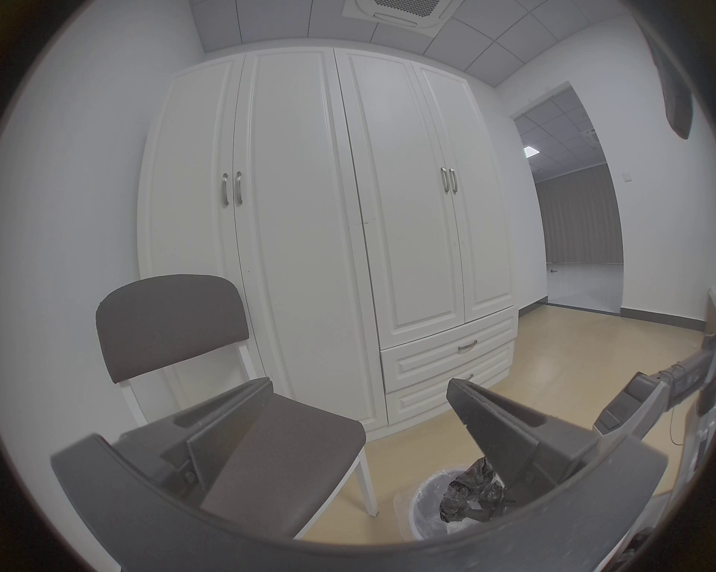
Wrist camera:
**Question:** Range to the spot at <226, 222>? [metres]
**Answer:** It's roughly 0.507 m from the lens.

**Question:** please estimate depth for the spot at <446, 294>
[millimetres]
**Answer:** It's about 718 mm away.

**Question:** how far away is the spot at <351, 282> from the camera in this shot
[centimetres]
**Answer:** I'd estimate 62.1 cm.

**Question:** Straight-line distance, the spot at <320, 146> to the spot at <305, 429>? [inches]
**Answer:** Around 31.5 in.

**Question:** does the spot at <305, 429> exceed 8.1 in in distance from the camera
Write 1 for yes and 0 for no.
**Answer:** 1

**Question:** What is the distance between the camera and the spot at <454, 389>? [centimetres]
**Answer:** The depth is 8.4 cm.

